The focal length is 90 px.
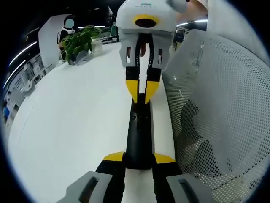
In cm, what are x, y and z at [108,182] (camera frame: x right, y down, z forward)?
(-2.2, 5.2, 4.4)

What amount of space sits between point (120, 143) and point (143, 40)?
180mm

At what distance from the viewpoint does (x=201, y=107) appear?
0.134 m

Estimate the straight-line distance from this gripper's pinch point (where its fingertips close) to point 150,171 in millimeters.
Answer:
48

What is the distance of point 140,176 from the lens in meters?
0.102

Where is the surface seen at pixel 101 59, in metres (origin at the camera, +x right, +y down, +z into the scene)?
(-0.233, -0.305, 0.451)

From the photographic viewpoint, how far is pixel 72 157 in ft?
0.359

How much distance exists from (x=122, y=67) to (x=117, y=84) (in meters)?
0.129

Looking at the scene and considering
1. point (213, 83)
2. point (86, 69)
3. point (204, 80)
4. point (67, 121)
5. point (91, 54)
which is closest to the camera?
point (213, 83)

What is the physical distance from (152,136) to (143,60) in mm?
390

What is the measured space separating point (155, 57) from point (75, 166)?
0.226 m

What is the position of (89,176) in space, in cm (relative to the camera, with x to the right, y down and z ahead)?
(-3.8, 5.1, 4.6)

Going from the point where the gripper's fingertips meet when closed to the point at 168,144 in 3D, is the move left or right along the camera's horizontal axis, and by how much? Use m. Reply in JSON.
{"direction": "right", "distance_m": 0.051}

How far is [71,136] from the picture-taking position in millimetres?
137

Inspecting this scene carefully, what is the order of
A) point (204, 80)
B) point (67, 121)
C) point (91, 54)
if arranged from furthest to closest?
point (91, 54) → point (67, 121) → point (204, 80)

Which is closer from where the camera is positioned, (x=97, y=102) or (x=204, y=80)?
(x=204, y=80)

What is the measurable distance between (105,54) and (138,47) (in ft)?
1.959

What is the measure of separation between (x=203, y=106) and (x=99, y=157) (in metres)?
0.199

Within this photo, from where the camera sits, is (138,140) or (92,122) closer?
(138,140)

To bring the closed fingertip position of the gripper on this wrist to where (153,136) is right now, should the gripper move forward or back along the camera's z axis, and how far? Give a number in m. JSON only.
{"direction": "forward", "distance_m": 0.023}

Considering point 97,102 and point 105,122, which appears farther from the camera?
point 97,102

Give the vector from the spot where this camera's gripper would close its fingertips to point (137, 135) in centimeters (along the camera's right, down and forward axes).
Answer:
(0.0, -1.1, 0.8)

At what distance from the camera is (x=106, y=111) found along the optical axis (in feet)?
0.597

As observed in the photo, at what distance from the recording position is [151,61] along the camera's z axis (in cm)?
13.0

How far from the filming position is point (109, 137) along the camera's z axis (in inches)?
5.67

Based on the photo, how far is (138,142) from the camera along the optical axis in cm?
12.4

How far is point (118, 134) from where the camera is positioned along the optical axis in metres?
0.148
